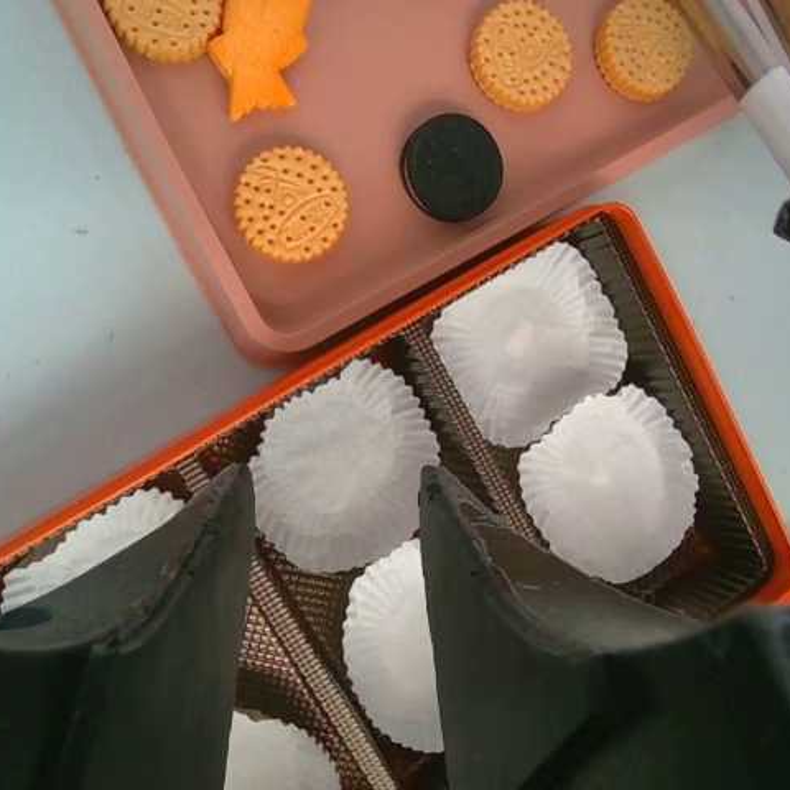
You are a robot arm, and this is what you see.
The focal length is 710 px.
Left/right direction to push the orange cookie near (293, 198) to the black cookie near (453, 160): right.
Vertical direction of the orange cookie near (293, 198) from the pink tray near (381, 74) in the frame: down
